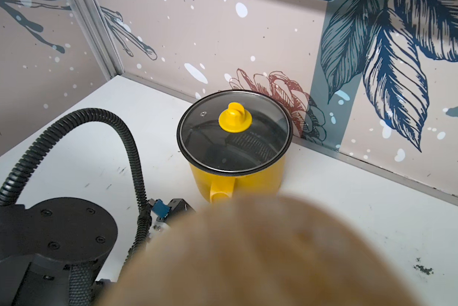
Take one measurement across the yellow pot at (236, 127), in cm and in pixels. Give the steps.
Physical size ~ 15.9 cm
Edges: (181, 151), (291, 136)
Size in the image = sqrt((291 - 181)**2 + (151 - 136)**2) = 111 px
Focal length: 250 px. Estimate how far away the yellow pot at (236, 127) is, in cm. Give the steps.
Distance from the camera = focal length * physical size / size in the image = 250 * 15.9 / 111 = 35.8 cm
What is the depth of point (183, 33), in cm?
53.9
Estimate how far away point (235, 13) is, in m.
0.461
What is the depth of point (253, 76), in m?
0.532
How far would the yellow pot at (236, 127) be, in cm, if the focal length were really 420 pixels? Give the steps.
Distance from the camera = focal length * physical size / size in the image = 420 * 15.9 / 111 = 60.2 cm
